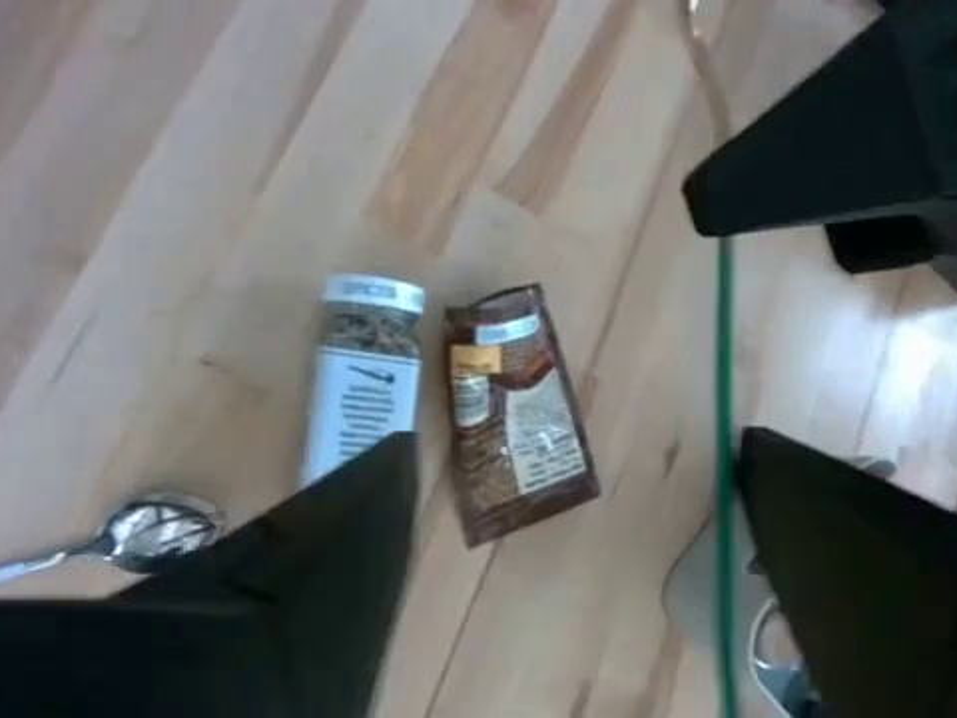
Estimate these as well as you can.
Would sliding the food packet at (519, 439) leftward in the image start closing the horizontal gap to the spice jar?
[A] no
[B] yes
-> B
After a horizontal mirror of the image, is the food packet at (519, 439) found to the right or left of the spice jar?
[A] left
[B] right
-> A
